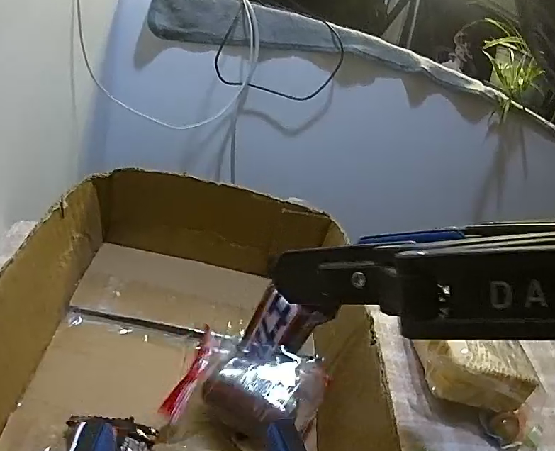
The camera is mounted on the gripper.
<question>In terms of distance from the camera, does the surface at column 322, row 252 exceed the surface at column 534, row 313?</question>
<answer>yes</answer>
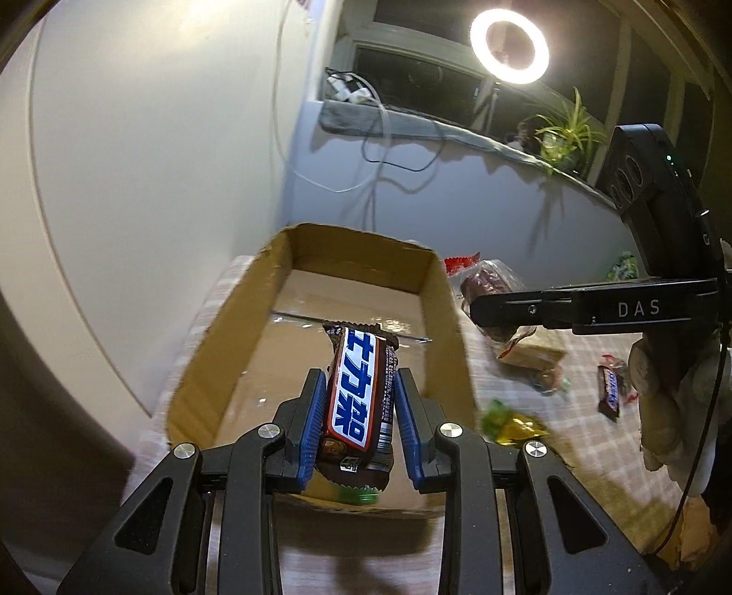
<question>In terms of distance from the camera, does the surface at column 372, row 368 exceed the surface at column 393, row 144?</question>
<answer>no</answer>
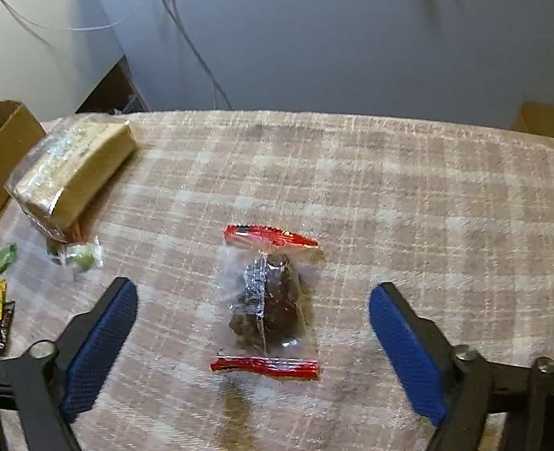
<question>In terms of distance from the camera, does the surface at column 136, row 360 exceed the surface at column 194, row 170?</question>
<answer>no</answer>
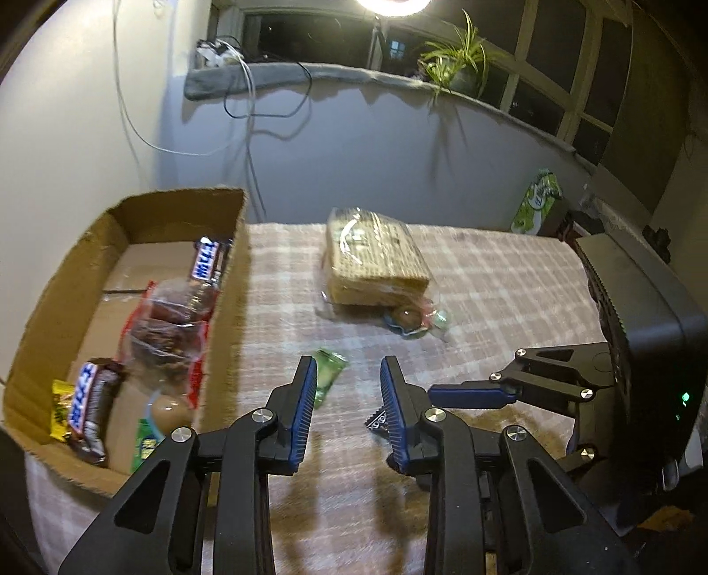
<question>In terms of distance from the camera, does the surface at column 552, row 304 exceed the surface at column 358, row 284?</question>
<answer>yes</answer>
